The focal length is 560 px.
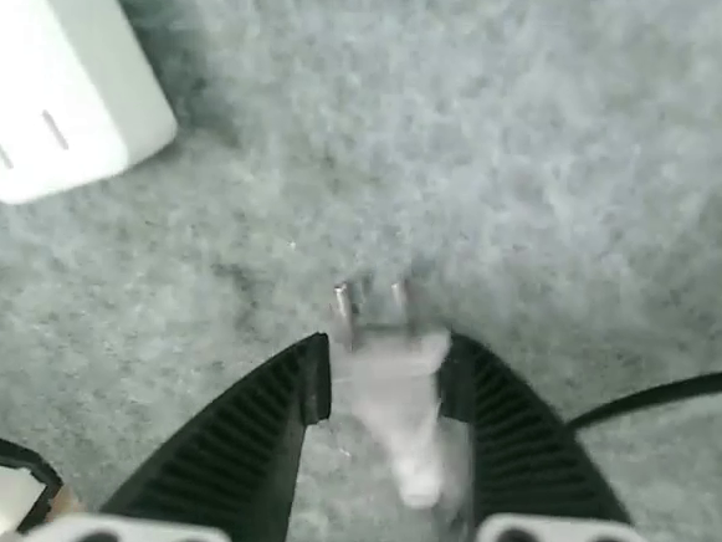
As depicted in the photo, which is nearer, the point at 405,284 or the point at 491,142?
the point at 491,142

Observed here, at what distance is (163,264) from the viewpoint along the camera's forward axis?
132 millimetres

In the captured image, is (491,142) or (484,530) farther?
(491,142)

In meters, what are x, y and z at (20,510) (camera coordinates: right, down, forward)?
(-0.106, 0.075, 0.180)

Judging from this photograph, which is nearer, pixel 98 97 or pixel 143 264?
pixel 98 97

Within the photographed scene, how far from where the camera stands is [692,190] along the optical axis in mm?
101

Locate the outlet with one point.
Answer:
[49,77]

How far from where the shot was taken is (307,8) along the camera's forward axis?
9.6 centimetres

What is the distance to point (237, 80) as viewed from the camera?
0.105 metres

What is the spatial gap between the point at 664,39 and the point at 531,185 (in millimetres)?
32

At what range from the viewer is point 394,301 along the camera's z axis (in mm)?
127

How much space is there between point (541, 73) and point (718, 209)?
0.140ft

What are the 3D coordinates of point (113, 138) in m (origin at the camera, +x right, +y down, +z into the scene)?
(-0.040, -0.021, 0.092)

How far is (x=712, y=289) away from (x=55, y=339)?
0.158 meters

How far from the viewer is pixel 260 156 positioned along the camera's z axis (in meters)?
0.113

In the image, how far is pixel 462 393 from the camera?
11.1cm

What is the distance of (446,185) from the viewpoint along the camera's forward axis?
0.109m

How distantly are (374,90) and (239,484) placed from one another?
7.1cm
